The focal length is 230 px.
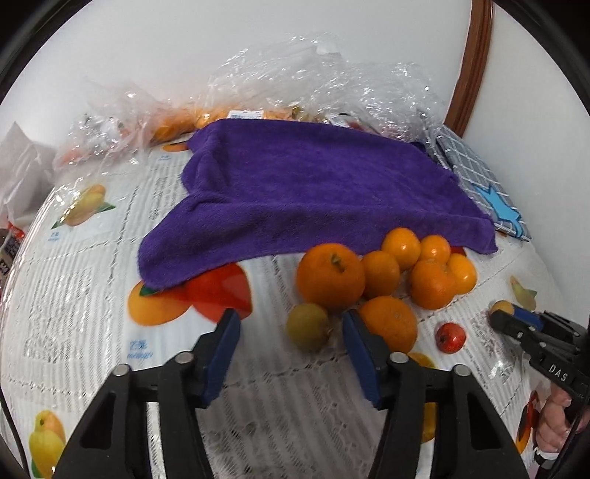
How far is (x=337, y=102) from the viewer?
33.3cm

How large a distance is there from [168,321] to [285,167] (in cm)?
19.7

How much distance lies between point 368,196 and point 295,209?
12.3 cm

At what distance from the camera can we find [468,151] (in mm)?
373

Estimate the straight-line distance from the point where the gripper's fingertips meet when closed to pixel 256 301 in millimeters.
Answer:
23

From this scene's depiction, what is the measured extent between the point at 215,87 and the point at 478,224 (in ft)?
1.408

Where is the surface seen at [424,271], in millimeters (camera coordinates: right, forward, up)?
(95, 141, -11)

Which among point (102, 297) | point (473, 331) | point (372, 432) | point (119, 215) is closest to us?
point (372, 432)

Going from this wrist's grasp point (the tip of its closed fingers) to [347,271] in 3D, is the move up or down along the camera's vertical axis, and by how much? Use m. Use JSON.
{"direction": "up", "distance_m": 0.026}

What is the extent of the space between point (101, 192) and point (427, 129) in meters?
0.530

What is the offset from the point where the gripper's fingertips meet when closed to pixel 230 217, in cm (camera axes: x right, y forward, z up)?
(-3.7, 0.4, 5.8)

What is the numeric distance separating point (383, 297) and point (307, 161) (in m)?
0.202

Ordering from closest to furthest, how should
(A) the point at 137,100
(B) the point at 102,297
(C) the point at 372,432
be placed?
(C) the point at 372,432 → (B) the point at 102,297 → (A) the point at 137,100

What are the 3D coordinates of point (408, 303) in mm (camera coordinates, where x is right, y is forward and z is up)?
(88, 151, -36)

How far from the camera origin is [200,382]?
64 millimetres

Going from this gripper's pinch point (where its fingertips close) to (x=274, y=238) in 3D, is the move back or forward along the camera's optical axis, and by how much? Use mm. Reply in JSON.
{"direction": "forward", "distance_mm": 24}

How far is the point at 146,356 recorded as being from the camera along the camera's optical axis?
9.9 centimetres

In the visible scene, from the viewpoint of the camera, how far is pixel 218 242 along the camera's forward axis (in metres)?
0.140

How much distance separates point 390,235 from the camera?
0.157m

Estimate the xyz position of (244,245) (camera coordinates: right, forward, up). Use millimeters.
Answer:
(-31, 150, 7)

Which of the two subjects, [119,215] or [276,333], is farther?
[119,215]

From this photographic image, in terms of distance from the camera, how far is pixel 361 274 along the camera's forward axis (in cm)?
12.6

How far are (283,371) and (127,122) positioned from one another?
324mm

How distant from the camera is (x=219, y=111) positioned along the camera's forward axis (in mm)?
296

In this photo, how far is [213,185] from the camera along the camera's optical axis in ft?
0.528

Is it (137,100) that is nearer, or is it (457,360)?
(457,360)

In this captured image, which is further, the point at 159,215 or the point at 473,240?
the point at 473,240
